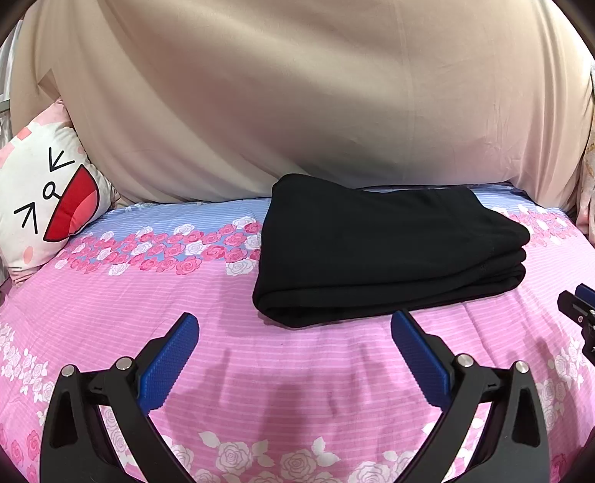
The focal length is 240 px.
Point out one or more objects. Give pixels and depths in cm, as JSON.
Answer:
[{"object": "beige draped cloth", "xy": [295, 109], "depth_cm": 28.7}, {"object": "pink rose-print bedsheet", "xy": [114, 323], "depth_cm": 19.4}]

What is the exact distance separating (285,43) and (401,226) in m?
0.27

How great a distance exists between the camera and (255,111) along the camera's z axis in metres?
0.30

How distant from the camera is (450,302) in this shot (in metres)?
0.20

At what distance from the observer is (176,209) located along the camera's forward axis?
1.456 ft

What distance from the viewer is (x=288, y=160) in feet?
1.20

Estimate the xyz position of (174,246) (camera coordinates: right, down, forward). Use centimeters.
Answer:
(-18.8, 0.7, 32.7)

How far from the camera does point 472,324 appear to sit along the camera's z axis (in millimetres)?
180

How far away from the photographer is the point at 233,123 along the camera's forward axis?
317mm

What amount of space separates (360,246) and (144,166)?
430mm

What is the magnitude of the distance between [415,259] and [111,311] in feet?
1.11

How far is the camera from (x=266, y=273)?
0.640 feet

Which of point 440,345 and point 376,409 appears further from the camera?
point 376,409

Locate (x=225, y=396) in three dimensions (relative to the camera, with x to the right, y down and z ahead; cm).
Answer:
(-5.4, 11.6, 14.3)

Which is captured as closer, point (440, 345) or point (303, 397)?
point (440, 345)

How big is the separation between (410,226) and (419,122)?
171 millimetres

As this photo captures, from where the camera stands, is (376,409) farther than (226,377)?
No

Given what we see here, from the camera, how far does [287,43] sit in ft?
0.71
